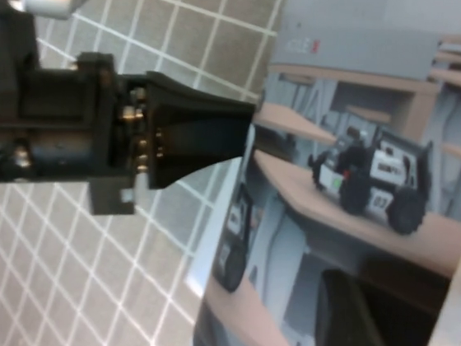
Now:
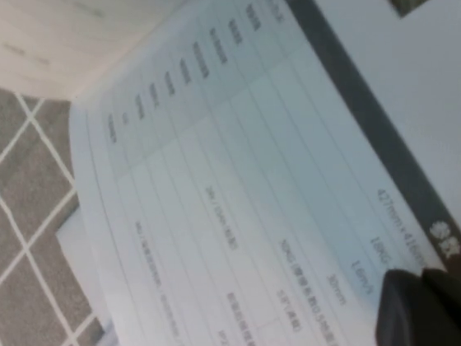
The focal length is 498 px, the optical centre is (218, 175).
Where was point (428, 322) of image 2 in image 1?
on the gripper
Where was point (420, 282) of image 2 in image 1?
on the gripper
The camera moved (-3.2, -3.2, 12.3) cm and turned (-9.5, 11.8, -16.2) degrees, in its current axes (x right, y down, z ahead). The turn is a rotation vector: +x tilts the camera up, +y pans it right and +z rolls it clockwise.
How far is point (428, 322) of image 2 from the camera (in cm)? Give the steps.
Match in image 1: it moves with the camera, so can't triangulate
Depth ≈ 9.0 cm
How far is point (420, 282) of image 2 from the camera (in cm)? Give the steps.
Match in image 1: it moves with the camera, so can't triangulate
Depth ≈ 10.7 cm
